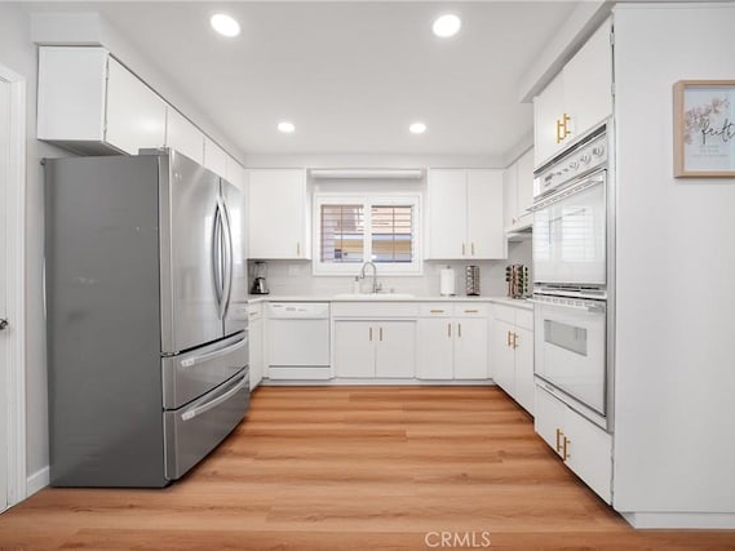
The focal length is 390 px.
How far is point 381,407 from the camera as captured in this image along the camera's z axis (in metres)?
3.34

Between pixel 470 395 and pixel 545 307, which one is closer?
pixel 545 307

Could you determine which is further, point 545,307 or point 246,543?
point 545,307

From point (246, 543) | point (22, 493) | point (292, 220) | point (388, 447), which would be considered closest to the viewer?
point (246, 543)

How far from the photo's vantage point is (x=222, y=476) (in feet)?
7.05

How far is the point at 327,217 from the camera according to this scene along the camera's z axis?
15.3 feet

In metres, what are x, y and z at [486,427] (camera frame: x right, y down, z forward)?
(0.87, 1.12, 2.85)

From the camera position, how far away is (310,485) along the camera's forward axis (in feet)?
6.75

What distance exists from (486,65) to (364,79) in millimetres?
783

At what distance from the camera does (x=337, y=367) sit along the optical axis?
3.97 m

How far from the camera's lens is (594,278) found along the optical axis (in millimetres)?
1803

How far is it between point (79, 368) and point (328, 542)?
4.96 feet

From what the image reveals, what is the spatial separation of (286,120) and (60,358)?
2.37 meters

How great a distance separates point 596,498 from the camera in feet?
6.31

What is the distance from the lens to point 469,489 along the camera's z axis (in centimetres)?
201

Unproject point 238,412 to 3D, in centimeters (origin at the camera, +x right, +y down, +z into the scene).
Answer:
(-92, 98, 277)

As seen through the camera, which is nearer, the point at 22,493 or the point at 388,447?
the point at 22,493

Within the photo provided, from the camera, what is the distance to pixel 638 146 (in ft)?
5.48

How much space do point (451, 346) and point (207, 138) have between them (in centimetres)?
296

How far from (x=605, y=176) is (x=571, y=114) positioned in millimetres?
516

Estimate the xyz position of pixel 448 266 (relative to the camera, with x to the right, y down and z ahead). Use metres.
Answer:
(0.96, -0.10, 4.60)

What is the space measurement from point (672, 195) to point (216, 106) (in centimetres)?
303

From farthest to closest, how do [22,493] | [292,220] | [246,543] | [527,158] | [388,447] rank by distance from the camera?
1. [292,220]
2. [527,158]
3. [388,447]
4. [22,493]
5. [246,543]
